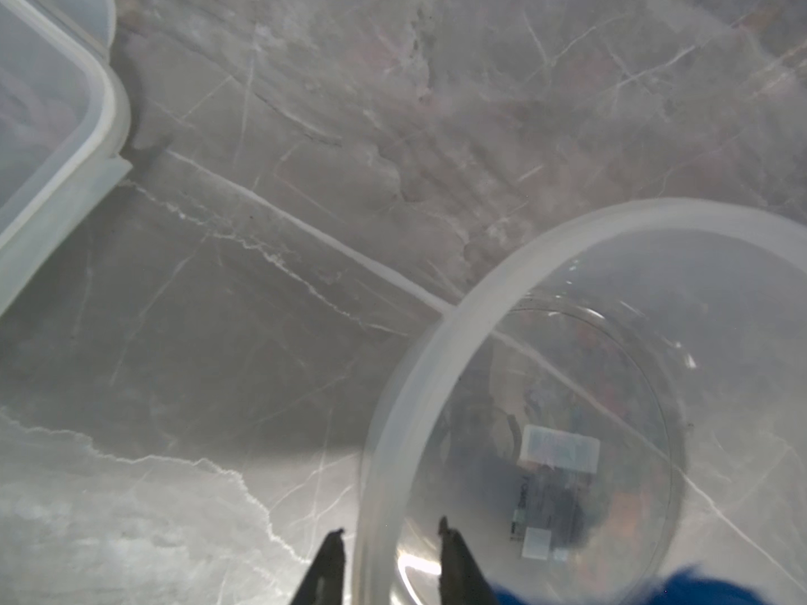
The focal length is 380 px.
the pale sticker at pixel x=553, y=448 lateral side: Right.
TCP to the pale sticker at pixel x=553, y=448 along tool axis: 5.6 centimeters.
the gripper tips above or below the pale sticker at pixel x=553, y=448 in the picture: Below.
